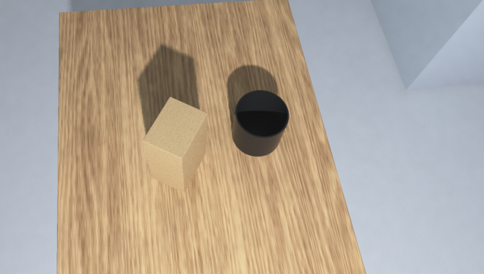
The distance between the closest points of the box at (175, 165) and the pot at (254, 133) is 0.066 metres.
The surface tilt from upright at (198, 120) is 90 degrees.
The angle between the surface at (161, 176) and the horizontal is 90 degrees.
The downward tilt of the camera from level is 64 degrees.
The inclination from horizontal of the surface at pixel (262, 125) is 0 degrees.
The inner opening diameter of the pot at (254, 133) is 0.100 metres.
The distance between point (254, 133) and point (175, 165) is 0.242 metres.
